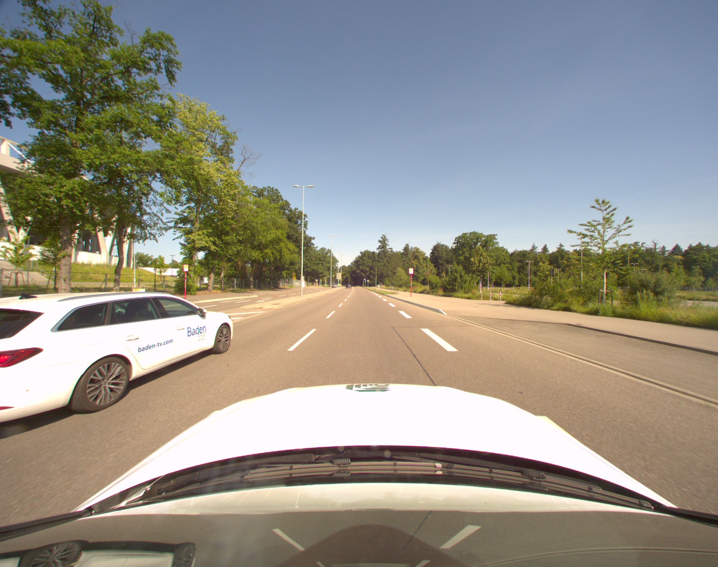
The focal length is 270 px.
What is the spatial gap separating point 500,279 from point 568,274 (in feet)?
143

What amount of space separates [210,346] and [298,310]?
1044cm

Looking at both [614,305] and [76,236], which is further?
[76,236]

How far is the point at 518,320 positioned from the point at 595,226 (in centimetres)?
943

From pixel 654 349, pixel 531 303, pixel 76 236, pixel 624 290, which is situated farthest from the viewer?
pixel 76 236

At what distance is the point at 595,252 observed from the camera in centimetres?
1435

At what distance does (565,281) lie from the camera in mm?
18595

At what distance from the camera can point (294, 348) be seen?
257 inches

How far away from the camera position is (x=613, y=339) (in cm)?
722

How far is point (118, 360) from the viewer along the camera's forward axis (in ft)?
11.6

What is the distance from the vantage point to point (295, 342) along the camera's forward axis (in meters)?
6.95

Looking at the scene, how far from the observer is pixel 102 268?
6221 cm

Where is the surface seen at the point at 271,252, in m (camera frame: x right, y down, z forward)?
(-16.22, -5.02, 47.08)

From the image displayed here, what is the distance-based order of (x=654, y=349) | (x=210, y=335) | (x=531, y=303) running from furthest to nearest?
(x=531, y=303) > (x=654, y=349) > (x=210, y=335)

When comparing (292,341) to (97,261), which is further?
(97,261)

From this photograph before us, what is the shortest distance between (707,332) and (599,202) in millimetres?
8857

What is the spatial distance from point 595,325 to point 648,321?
4567mm

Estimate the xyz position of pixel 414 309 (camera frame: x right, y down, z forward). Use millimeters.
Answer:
(2997, 1631, 15960)

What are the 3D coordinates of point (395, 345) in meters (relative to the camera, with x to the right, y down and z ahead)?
(0.77, 1.54, 6.53)

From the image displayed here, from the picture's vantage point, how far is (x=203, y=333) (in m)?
5.38

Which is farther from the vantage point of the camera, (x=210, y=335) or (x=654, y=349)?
(x=654, y=349)

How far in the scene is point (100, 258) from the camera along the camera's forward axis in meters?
69.0

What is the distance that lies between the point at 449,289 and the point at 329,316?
89.6ft
